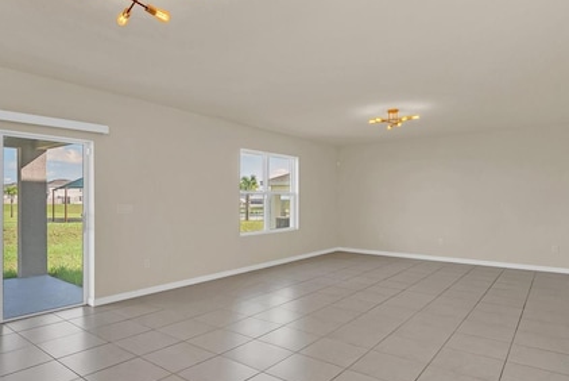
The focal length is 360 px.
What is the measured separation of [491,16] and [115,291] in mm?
4852

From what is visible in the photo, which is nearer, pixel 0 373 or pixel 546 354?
pixel 0 373

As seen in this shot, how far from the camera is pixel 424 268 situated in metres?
7.09

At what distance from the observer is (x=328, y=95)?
4935 millimetres

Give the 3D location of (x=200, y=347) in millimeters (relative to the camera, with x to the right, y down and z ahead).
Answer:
(-771, 1421, 3114)

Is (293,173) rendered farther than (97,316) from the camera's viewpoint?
Yes

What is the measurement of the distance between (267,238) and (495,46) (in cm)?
486

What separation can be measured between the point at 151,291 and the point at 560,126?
7486 millimetres

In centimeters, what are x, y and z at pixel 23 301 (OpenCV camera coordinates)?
(-316, 135, 405)

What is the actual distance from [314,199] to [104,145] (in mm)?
5141

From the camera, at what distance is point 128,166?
473cm

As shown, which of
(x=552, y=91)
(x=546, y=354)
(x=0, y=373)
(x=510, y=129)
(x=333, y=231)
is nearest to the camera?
(x=0, y=373)

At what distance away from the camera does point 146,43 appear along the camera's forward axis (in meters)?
3.22

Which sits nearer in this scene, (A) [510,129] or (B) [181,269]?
(B) [181,269]

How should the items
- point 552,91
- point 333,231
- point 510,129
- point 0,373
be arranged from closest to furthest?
point 0,373
point 552,91
point 510,129
point 333,231

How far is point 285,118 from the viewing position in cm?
618

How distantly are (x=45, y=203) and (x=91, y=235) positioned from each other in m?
0.65

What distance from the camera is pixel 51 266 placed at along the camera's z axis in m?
4.49

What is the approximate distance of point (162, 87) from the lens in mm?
4400

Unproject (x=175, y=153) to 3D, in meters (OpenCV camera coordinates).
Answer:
(-1.66, -0.55, 5.36)

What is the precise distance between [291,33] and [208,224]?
142 inches

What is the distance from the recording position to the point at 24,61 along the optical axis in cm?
351

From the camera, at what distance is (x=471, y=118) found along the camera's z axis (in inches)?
250
